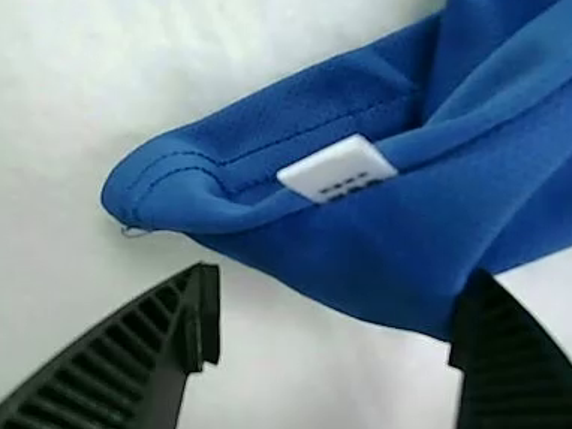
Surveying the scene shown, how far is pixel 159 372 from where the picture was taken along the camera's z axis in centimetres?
10.3

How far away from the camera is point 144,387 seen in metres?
0.099

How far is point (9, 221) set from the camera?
16.9cm

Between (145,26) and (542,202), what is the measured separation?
0.300 feet

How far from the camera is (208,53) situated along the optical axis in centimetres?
14.8

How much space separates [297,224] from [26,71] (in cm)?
7.6

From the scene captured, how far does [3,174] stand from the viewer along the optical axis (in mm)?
165

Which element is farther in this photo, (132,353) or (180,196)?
(180,196)

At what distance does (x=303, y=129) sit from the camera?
5.68 inches

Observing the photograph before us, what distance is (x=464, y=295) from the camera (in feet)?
0.411

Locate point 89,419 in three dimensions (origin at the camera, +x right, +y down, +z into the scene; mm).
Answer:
(-27, 28, 91)

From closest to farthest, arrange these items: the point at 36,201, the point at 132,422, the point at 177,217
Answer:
the point at 132,422 < the point at 177,217 < the point at 36,201

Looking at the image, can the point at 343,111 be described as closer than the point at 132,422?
No

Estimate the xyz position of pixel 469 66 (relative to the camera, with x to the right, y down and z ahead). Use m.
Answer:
(0.036, -0.029, 0.133)

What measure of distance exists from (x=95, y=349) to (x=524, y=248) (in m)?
0.086

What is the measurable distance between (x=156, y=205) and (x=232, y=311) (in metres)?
0.040

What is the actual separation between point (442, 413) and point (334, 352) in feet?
0.098

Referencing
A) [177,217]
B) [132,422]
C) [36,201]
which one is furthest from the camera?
[36,201]

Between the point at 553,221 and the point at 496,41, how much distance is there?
3.8 cm

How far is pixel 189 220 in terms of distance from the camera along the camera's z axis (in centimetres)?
13.6

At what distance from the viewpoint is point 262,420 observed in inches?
6.97

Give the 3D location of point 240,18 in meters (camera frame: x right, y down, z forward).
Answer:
(-0.010, -0.042, 0.145)
